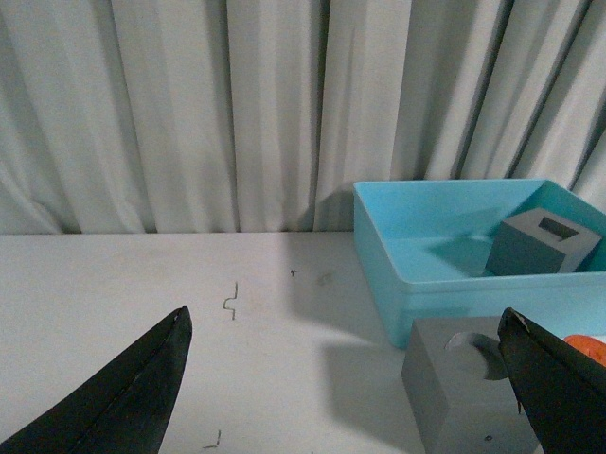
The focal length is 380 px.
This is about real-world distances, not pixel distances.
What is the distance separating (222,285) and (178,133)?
215 millimetres

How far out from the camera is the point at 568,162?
58.1cm

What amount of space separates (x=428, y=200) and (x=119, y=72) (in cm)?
46.2

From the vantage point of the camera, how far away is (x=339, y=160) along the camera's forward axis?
1.777 ft

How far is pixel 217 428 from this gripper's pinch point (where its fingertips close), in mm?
297

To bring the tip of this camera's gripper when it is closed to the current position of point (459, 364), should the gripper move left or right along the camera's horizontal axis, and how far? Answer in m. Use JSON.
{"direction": "right", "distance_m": 0.119}

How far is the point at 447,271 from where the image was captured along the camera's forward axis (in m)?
0.537

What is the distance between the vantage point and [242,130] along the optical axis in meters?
0.510

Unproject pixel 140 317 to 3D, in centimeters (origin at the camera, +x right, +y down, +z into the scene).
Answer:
(-19.7, 10.3, 45.7)

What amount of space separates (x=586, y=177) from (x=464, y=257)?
24.6 cm

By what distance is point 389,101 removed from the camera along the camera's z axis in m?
0.501

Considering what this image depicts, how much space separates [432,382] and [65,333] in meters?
0.400

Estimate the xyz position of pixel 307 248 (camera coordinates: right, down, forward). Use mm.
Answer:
(7, 24, 583)

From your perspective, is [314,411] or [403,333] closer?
[314,411]

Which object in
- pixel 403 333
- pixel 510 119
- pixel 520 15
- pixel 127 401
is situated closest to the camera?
pixel 127 401

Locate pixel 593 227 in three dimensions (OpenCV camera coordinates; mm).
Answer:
(387, -7, 499)

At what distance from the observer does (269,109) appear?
0.497 metres

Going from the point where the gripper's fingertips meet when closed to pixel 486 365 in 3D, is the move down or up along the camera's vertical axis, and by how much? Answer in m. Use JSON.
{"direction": "down", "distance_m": 0.090}

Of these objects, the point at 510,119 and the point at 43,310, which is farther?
the point at 510,119

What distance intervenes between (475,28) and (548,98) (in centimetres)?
16.4

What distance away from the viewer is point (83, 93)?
477 mm

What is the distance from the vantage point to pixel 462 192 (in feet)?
1.878

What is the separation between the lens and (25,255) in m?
0.557

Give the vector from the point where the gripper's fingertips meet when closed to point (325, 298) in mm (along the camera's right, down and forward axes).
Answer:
(20, 63, 386)

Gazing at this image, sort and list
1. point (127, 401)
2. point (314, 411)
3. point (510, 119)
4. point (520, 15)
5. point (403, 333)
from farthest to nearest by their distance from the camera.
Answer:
point (510, 119) > point (520, 15) > point (403, 333) > point (314, 411) > point (127, 401)

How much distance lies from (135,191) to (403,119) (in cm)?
41.2

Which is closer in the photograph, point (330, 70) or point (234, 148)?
point (330, 70)
